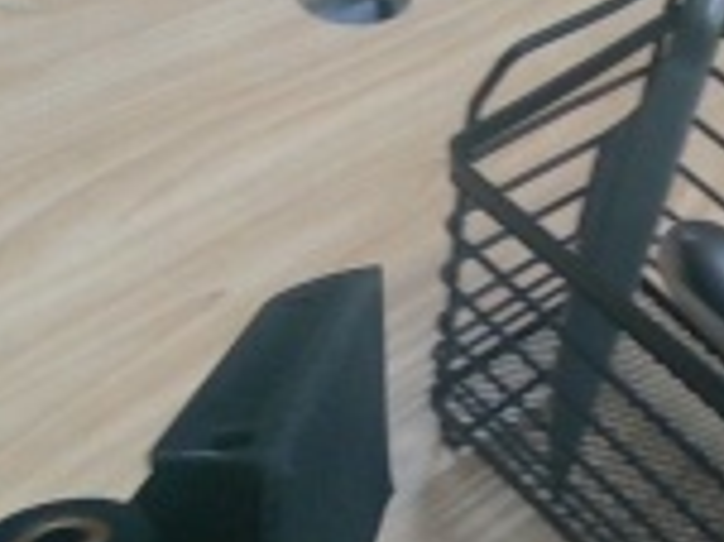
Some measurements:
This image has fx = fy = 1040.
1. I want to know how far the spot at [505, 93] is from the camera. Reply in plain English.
The distance from the camera to the spot at [505, 93] is 41.6 cm.
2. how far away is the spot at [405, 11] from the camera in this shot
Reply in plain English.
Along the camera's viewing axis, the spot at [405, 11] is 44.9 cm out.
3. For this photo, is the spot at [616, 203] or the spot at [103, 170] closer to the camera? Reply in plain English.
Looking at the spot at [616, 203] and the spot at [103, 170], what sits nearer the lens is the spot at [616, 203].
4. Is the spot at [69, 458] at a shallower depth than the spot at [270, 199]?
Yes
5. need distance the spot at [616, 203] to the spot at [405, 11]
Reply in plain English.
Measured point to point, the spot at [616, 203] and the spot at [405, 11] are 23.0 cm apart.
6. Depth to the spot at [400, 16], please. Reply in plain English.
The depth at the spot at [400, 16] is 44.8 cm.
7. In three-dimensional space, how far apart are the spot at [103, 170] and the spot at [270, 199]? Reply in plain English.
The estimated distance from the spot at [270, 199] to the spot at [103, 170] is 5.9 cm.
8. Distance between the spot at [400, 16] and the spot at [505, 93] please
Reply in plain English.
The vector from the spot at [400, 16] to the spot at [505, 93] has a length of 6.3 cm.
